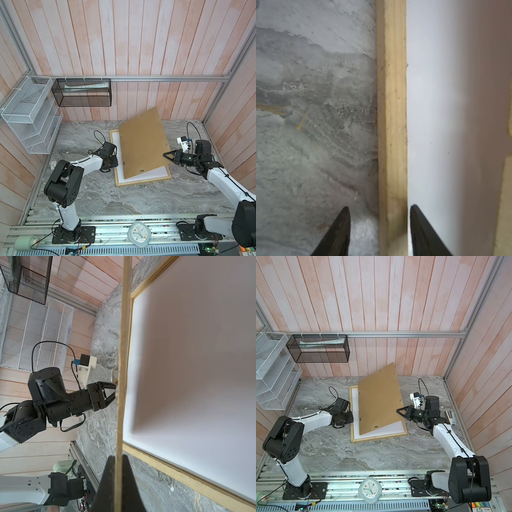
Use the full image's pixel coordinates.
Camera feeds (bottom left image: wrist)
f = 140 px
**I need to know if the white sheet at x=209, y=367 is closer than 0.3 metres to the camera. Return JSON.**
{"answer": true}

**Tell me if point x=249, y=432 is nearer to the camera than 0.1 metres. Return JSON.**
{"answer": false}

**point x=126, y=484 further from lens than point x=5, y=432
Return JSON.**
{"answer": false}

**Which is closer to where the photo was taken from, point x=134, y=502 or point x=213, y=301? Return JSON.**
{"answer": "point x=134, y=502"}

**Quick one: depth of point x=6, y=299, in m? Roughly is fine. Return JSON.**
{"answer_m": 0.56}

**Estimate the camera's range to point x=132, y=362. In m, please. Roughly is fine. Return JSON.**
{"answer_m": 0.42}

